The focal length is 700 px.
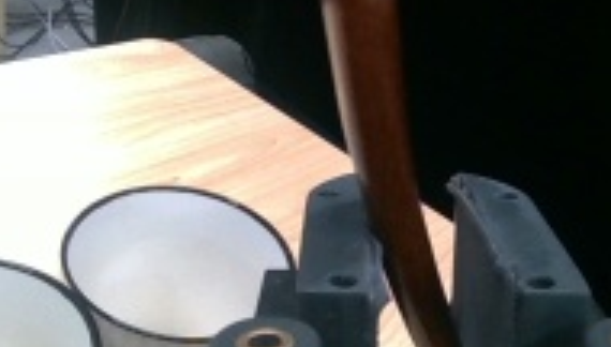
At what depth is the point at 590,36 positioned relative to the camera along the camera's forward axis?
1.087 meters

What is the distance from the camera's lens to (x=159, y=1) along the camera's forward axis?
1513 millimetres

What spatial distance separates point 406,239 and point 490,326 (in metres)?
0.015

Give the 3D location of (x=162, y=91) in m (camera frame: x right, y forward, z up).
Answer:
(-0.113, 0.566, 0.065)

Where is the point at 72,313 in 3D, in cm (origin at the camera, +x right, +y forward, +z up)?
(-7.6, 23.2, -4.6)

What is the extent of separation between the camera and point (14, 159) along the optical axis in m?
0.448

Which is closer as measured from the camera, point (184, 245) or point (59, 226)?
point (184, 245)

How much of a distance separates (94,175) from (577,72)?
894 mm

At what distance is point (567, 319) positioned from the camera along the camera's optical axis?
2.90 inches

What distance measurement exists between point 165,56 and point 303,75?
3.204 feet

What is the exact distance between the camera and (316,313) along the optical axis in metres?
0.076

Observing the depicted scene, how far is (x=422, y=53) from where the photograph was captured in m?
1.329

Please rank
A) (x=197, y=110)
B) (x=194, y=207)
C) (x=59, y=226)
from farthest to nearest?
(x=197, y=110) > (x=59, y=226) > (x=194, y=207)

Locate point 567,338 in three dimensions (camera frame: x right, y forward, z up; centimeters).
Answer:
(2.9, 7.4, -1.8)

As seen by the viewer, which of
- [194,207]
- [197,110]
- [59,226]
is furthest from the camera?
[197,110]

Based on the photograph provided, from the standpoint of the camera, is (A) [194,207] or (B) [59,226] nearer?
(A) [194,207]

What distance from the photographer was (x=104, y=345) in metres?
0.234

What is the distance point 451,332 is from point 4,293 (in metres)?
0.192

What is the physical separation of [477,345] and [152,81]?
0.518m

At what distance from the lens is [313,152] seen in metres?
0.544

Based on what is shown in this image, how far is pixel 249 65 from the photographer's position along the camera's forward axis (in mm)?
1714

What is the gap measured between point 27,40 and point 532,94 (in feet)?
4.151
